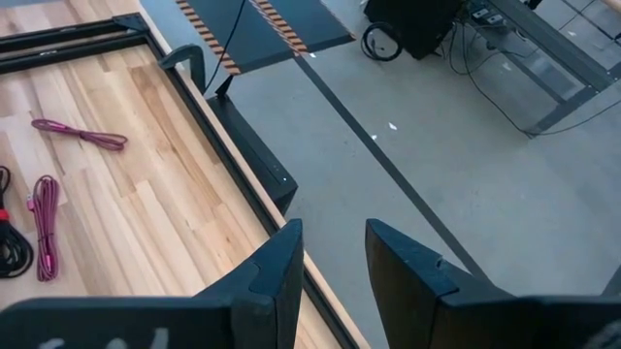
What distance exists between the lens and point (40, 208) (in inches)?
19.47

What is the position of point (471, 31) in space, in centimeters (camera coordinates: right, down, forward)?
(144.0, -128.3, 276.9)

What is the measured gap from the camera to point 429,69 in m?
2.38

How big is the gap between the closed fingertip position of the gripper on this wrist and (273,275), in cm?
4.6

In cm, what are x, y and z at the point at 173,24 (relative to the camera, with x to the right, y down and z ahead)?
(-83.8, -95.7, 197.6)

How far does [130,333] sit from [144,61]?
78.6 centimetres

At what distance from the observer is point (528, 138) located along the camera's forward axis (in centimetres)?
227.9

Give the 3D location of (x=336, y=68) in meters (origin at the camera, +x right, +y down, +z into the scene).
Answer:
(0.194, -0.732, 2.128)

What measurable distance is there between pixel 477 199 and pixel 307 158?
3.460ft

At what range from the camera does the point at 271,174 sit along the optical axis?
1.04 meters

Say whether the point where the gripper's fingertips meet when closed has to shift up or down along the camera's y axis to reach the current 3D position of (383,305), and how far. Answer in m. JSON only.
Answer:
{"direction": "down", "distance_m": 0.018}

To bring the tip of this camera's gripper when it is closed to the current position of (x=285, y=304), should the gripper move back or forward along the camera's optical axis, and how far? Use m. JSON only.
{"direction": "back", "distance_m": 0.041}

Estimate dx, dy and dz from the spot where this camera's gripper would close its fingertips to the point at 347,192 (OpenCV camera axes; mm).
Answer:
(203, 60, 1563)

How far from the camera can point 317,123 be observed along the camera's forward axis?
1.85 metres

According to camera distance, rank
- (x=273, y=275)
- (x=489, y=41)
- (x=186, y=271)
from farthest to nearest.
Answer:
(x=489, y=41)
(x=186, y=271)
(x=273, y=275)

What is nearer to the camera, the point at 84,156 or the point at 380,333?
the point at 84,156

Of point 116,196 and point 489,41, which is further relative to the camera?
point 489,41

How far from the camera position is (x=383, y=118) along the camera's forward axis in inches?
78.92

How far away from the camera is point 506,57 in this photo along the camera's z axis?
2.71 metres

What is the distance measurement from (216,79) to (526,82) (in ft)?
8.06

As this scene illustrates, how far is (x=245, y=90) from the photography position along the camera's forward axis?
1.84m

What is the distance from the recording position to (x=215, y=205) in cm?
57.5

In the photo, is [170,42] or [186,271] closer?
[186,271]

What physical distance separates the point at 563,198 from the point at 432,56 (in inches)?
53.07

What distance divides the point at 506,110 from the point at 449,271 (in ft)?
9.09

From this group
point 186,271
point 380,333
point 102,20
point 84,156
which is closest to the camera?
point 186,271

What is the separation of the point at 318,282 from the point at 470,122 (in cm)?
207.0
